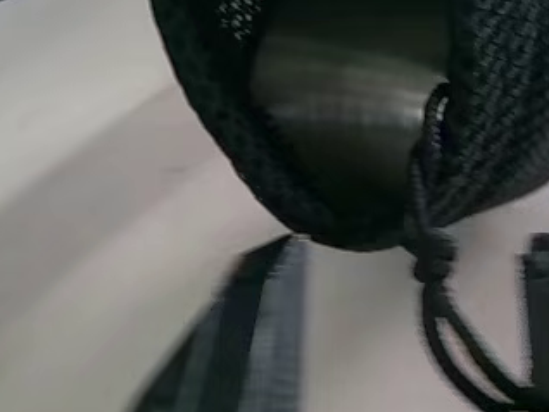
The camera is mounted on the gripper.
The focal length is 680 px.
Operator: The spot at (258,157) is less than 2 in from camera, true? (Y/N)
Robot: N
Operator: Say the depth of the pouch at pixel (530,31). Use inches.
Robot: 4.6 in
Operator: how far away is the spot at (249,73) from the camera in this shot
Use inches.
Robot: 5.6 in
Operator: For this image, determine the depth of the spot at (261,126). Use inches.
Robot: 5.4 in
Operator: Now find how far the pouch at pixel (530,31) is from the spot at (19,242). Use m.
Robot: 0.225 m
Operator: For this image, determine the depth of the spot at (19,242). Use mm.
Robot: 281 mm
